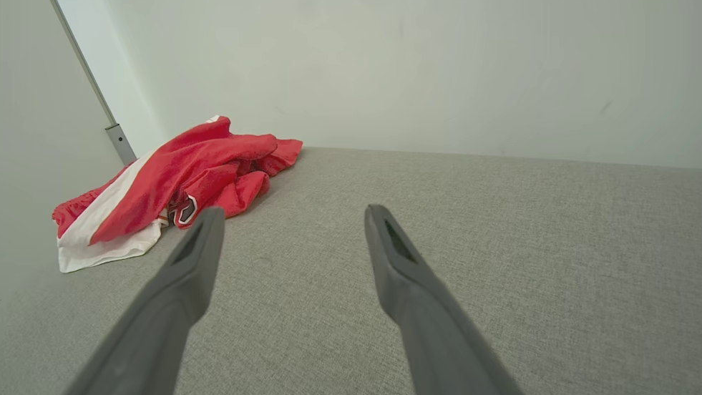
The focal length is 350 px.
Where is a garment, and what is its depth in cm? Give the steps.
Position in the image: (209, 170)
Edge pixels: (58, 249), (278, 139)
Size in pixels = sqrt((278 - 58)^2 + (249 - 139)^2) = 246 px
Real size: about 27.4 cm
Distance from the camera = focal length * real size / size in pixels = 350 * 27.4 / 246 = 39.0 cm
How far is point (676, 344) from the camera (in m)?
0.160
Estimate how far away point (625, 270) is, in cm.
20.3
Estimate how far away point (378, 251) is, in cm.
9.2
